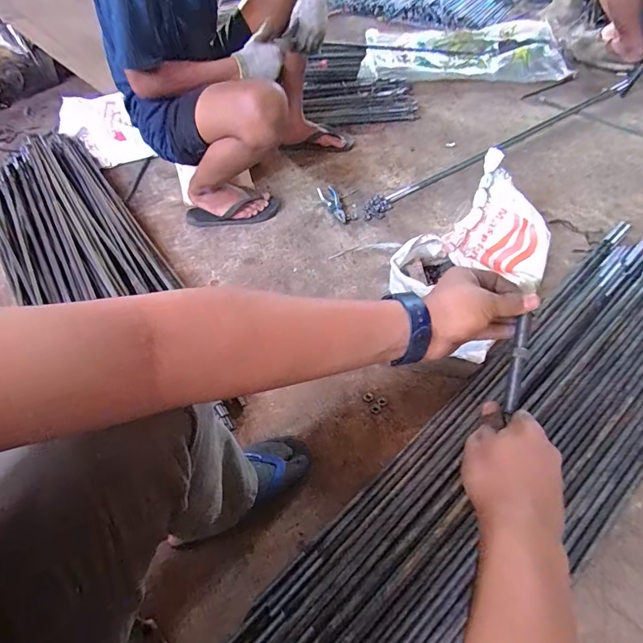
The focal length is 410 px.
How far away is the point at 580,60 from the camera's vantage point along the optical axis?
1.773 meters

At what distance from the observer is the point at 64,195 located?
1.334 metres

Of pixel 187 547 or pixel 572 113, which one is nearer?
pixel 187 547

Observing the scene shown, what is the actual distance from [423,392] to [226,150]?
67.8 cm

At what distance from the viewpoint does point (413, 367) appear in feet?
2.825

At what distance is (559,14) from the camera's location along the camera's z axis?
202.3 centimetres

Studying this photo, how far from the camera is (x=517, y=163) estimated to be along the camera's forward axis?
1315mm

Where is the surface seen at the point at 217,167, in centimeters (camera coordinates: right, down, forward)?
(-24.7, -36.6, 97.5)

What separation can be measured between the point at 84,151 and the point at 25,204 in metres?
0.272

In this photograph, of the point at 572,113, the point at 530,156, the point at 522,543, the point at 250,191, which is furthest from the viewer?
the point at 572,113

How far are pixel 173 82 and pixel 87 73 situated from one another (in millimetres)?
1098

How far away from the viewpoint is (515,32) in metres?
1.825

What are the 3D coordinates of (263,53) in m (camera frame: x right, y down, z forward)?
(-0.139, -0.646, 0.989)

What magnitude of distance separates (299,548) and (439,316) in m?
0.507

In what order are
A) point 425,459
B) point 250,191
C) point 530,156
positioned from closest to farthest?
point 425,459 < point 250,191 < point 530,156

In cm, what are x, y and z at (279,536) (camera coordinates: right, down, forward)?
(-6.9, 35.7, 68.1)

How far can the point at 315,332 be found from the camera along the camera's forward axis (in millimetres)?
306

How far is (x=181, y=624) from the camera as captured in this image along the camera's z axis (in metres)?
0.615

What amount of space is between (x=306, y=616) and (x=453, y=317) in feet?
1.655

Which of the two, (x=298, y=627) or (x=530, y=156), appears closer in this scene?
(x=298, y=627)

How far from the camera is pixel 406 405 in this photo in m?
0.817

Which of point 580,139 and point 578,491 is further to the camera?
point 580,139

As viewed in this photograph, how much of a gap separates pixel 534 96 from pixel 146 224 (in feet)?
4.937
